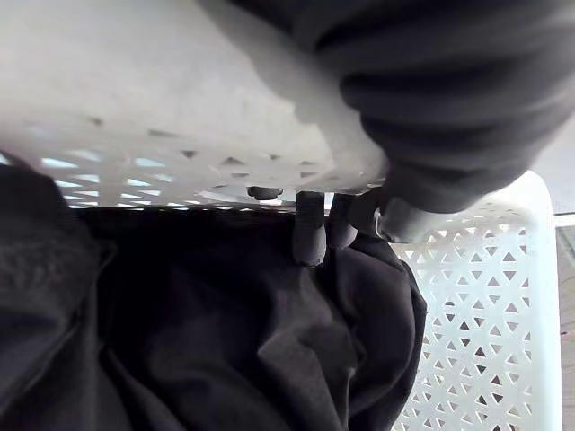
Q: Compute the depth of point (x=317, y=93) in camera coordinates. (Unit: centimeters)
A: 5.4 centimeters
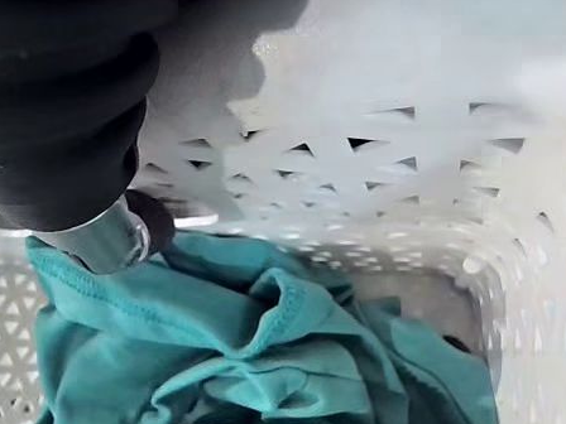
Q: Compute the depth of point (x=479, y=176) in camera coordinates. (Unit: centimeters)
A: 8.9 centimeters
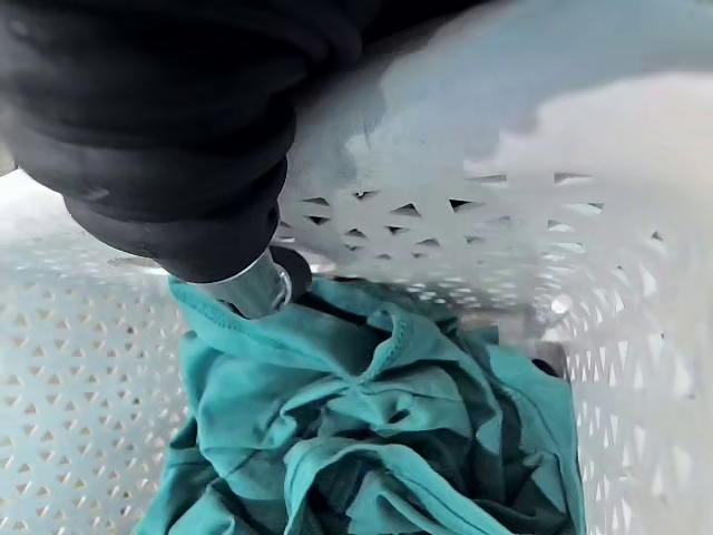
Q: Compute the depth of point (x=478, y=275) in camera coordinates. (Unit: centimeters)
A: 12.6 centimeters
